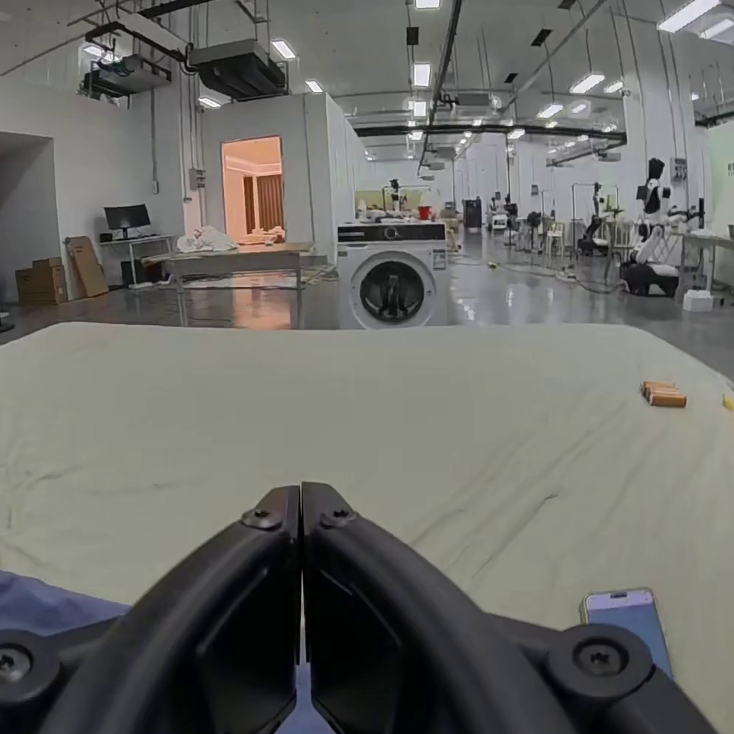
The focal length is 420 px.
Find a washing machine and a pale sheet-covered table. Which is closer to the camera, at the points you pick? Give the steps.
Washing machine: pixel (394, 279), depth ~ 230.6 cm
Pale sheet-covered table: pixel (290, 431), depth ~ 65.5 cm
Comparison: 65.5 < 230.6
Closer: pale sheet-covered table
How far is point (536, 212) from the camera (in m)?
7.41
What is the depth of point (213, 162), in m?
7.41
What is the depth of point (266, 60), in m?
5.92
